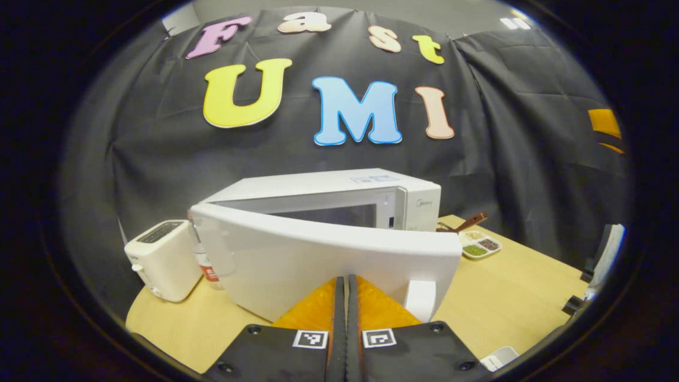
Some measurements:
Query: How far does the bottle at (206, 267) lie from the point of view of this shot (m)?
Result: Approximately 0.341 m.
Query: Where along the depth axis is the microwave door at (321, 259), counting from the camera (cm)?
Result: Approximately 15.4 cm.
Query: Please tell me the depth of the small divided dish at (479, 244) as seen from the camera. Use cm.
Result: Approximately 49.3 cm.
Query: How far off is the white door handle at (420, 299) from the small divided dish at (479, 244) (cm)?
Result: Approximately 57.6 cm.
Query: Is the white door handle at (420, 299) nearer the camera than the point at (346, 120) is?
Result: Yep.
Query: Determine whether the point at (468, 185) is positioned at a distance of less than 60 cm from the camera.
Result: Nope.
